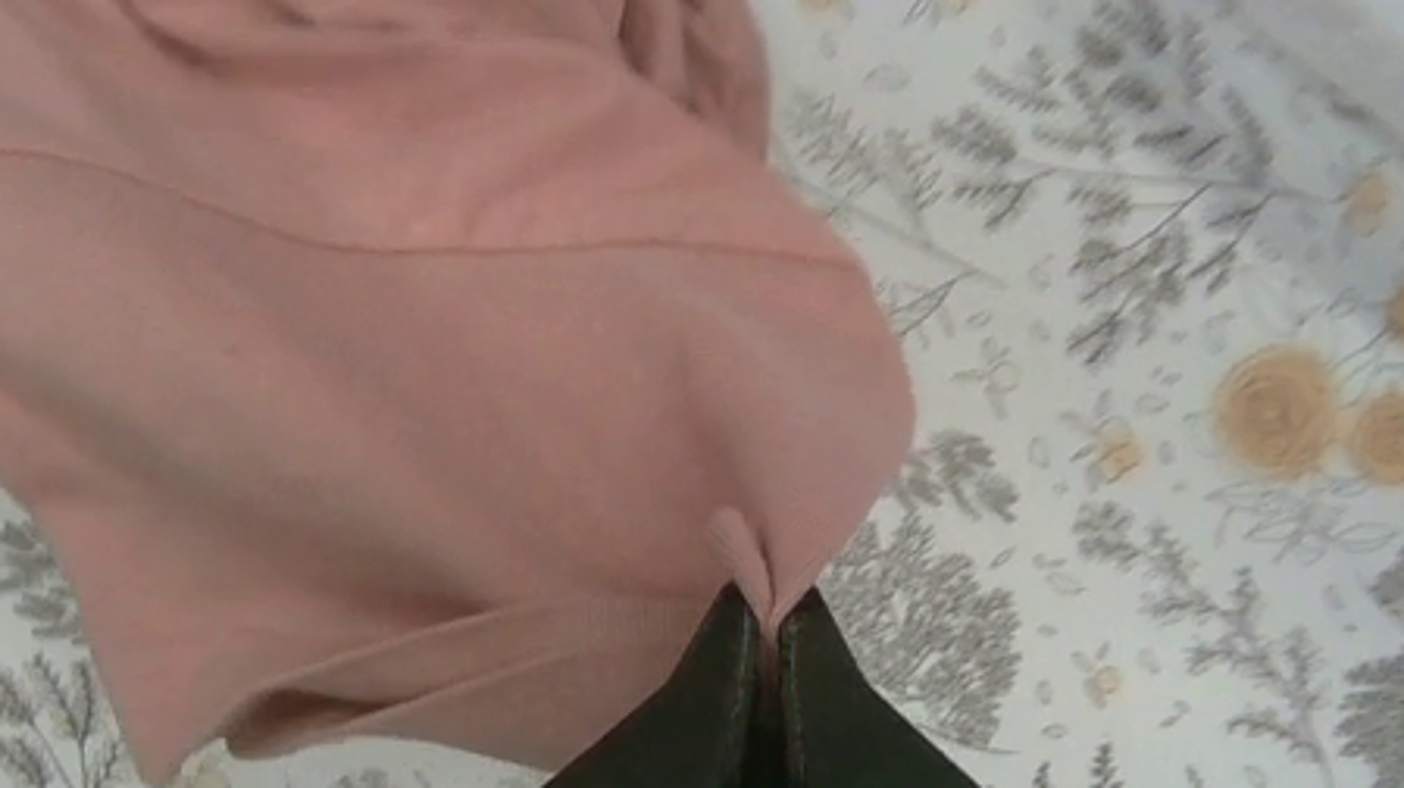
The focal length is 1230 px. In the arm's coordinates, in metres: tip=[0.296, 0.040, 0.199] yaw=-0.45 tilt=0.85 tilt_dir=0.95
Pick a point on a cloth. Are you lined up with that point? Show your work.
Cloth: pixel (276, 95)
Going straight down, the gripper lands at: (705, 547)
Gap right in the image ≈ -0.084 m
Gap up in the image ≈ 0.091 m
Image right, in the arm's axes = (cos(yaw), sin(yaw)) = (cos(-0.45), sin(-0.45)) = (0.900, -0.435)
Image up, in the arm's axes = (-sin(yaw), cos(yaw)) = (0.435, 0.900)
Move = gap right * image right + gap up * image up = -0.084 * (0.900, -0.435) + 0.091 * (0.435, 0.900) = (-0.036, 0.118) m
Target = tip + move = (0.296, 0.040) + (-0.036, 0.118) = (0.260, 0.158) m
Distance to move = sqrt((-0.036)^2 + 0.118^2) = 0.123 m
Lined up (within 0.02 m)? 0.123 >= 0.02, so no
